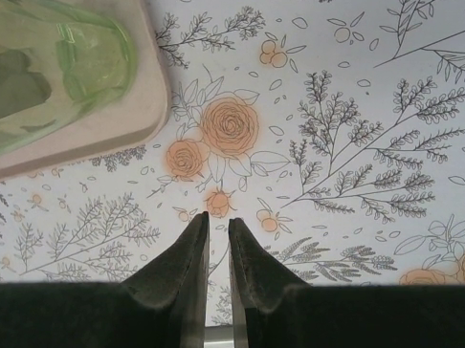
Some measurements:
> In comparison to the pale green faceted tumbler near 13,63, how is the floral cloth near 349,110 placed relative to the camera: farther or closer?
Farther
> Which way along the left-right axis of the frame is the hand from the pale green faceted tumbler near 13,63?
Right
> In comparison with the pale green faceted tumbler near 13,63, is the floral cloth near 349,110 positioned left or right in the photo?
Right
